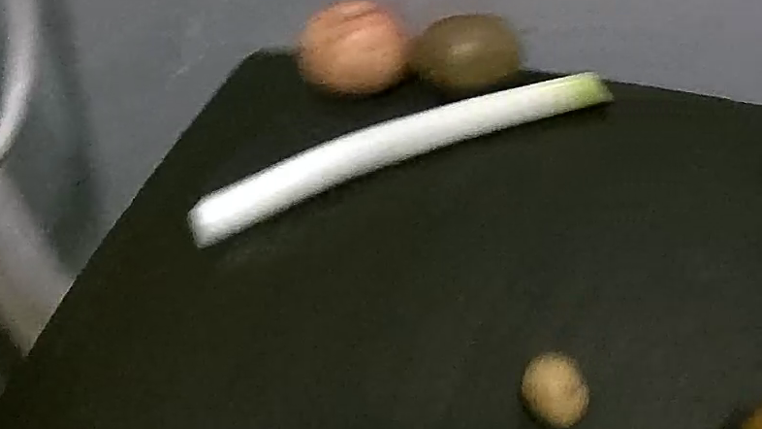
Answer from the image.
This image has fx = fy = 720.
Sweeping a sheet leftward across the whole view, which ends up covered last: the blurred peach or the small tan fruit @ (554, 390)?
the blurred peach

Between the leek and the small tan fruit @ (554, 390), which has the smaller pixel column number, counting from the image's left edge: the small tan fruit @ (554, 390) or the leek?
the leek

